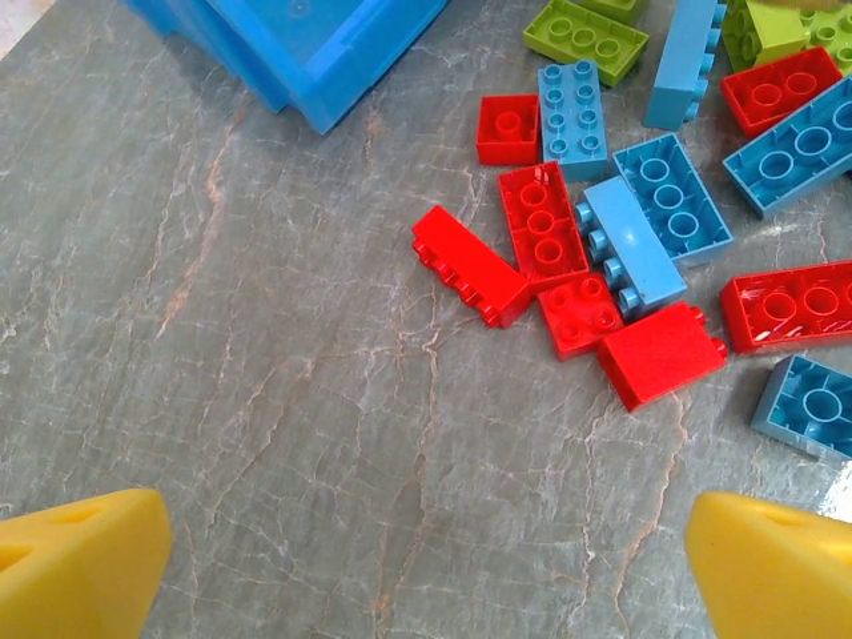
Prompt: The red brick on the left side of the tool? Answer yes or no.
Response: no

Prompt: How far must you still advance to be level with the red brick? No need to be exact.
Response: 17 cm

